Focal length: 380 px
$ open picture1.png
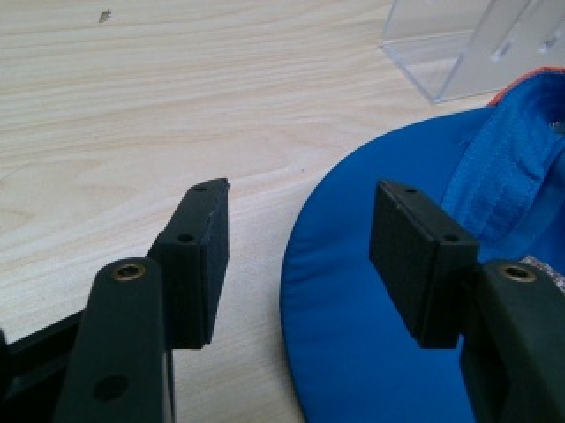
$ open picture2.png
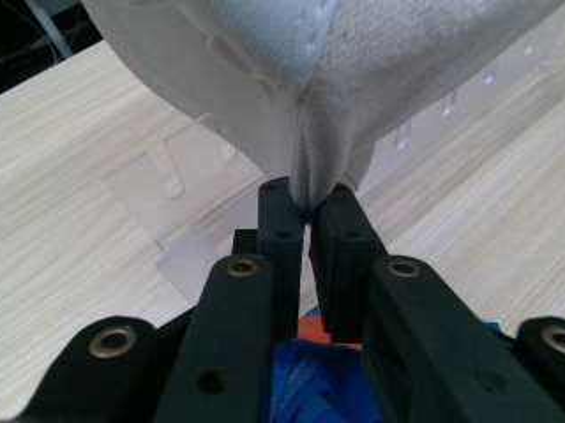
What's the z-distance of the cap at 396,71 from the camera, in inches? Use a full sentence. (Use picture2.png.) By my estimate, the cap at 396,71 is 3.2 in from the camera.
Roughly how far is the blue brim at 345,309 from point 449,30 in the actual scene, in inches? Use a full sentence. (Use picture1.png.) Between the blue brim at 345,309 and point 449,30, the distance is 9.3 in.
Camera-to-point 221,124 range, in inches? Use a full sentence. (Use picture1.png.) Measured from the camera, point 221,124 is 7.9 in away.
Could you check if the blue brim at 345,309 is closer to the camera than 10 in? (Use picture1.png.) Yes.
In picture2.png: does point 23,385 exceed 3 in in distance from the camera Yes.
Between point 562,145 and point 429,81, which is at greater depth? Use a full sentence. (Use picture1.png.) When point 562,145 and point 429,81 are compared by camera distance, the farther is point 429,81.
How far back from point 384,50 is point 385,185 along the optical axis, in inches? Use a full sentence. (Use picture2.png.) With point 384,50 set to zero depth, point 385,185 sits at 6.5 in.
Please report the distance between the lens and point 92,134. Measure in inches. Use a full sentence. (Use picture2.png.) Point 92,134 is at a depth of 12.5 in.
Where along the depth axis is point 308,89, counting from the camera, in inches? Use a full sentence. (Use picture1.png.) The estimated depth of point 308,89 from the camera is 8.9 in.
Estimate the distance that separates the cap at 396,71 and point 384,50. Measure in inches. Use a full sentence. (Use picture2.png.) Going straight from the cap at 396,71 to point 384,50 covers 0.3 in.
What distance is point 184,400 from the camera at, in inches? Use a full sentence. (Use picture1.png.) Point 184,400 appears at a camera distance of 5.0 in.
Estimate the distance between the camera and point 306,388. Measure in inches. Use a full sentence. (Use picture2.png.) Point 306,388 is at a depth of 6.1 in.
